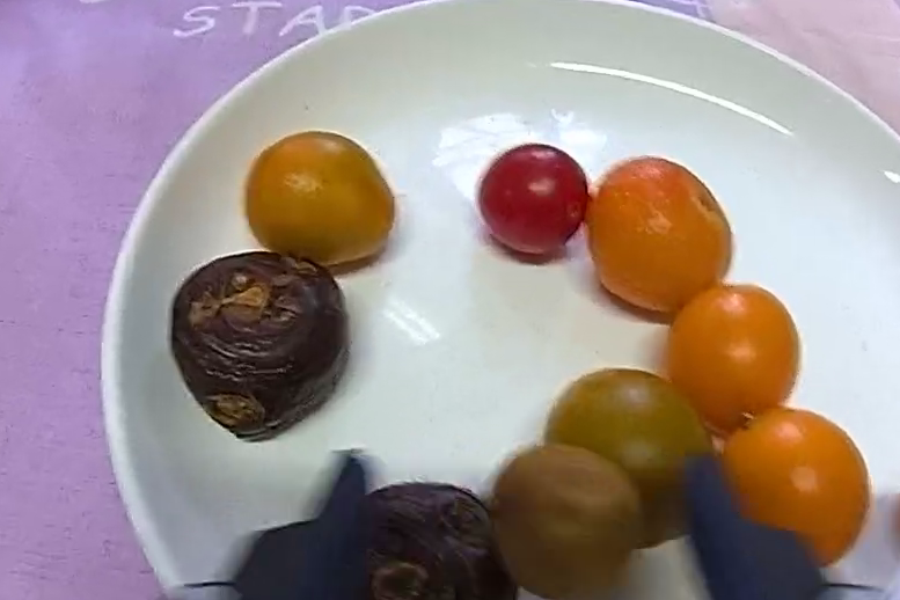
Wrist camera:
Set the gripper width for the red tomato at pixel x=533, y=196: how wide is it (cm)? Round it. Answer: 3 cm
